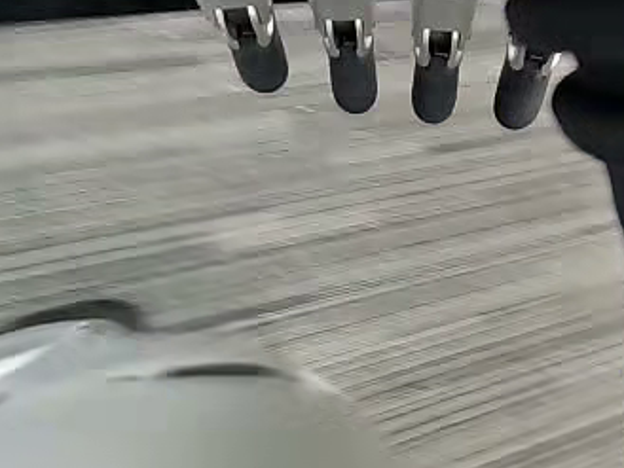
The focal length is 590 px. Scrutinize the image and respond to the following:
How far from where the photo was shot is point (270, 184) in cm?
60.3

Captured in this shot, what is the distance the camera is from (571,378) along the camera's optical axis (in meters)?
0.609

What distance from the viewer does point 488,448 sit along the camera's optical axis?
579 mm

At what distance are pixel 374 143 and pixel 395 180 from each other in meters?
0.046

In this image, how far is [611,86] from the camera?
0.059 m

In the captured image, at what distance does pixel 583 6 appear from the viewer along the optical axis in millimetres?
56

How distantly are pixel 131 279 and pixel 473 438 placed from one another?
1.190ft

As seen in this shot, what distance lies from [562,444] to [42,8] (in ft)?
2.180

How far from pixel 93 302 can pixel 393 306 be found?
0.276 metres

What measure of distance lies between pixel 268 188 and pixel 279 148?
4.4 centimetres

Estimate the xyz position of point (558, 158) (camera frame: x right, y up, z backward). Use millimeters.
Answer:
(288, 90, -664)

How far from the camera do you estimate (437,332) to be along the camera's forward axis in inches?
23.52

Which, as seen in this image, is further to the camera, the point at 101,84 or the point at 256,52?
the point at 101,84

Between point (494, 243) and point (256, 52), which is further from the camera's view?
point (494, 243)

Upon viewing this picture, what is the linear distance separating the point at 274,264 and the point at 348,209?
95mm

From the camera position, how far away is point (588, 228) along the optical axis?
2.138ft

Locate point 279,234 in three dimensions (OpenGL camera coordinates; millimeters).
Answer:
(-30, 0, -594)

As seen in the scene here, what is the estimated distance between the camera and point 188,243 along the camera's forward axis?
579 mm

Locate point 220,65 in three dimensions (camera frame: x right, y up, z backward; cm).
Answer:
(-8.8, 17.0, -62.2)

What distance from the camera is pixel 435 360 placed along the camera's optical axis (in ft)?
1.938

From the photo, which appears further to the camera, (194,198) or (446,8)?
(194,198)
